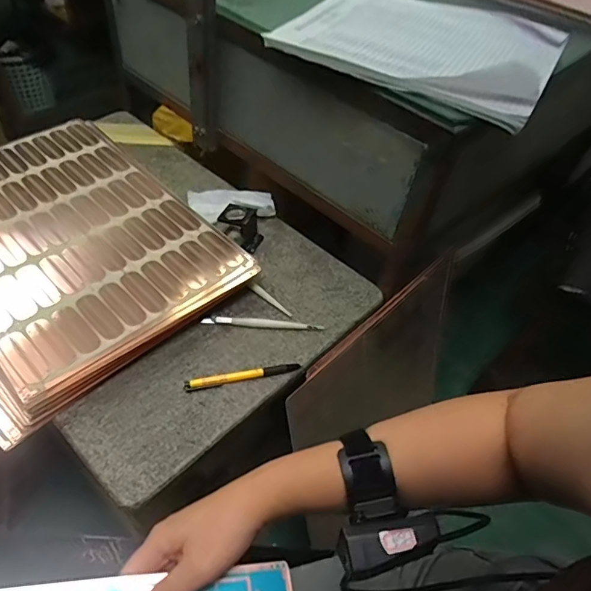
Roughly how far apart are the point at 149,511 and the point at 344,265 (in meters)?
0.53

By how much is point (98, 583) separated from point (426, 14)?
2.282 feet

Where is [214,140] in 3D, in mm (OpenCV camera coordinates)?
(-126, -237, 747)

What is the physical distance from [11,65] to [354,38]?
56.61 inches

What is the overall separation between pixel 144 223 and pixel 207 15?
26.9 centimetres

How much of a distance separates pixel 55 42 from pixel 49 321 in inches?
83.89

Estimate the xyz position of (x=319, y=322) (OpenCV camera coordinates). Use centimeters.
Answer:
(2.9, 3.5, 60.6)

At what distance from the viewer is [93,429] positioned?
475 millimetres

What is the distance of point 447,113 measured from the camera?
0.48 metres

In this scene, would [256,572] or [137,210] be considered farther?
[137,210]

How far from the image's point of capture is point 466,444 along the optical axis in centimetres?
33.8

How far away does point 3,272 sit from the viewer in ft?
1.80

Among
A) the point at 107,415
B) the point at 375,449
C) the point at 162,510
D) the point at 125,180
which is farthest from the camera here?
the point at 162,510

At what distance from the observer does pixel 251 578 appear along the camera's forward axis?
0.35m

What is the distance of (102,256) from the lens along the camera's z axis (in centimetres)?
58.7

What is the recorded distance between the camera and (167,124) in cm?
116.8

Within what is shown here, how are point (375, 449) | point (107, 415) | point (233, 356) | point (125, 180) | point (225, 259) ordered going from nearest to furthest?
point (375, 449), point (107, 415), point (233, 356), point (225, 259), point (125, 180)

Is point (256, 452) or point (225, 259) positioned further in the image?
point (256, 452)

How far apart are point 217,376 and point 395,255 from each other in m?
0.27

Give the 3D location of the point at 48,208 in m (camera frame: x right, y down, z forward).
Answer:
(-0.335, -0.117, 0.635)

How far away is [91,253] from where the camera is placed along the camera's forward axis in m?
0.59

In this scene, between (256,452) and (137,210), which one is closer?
(137,210)

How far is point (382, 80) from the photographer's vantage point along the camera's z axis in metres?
0.51
